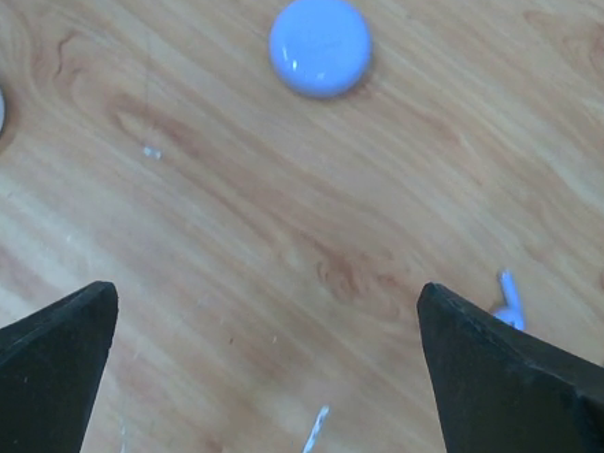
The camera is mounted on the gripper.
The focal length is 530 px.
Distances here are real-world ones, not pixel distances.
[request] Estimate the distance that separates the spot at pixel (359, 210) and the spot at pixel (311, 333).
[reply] 65 mm
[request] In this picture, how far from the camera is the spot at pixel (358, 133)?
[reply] About 270 mm from the camera.
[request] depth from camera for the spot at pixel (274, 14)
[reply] Approximately 272 mm.
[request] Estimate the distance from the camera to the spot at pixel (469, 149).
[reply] Close to 275 mm.
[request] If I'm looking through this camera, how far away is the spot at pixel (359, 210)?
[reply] It's roughly 266 mm from the lens.
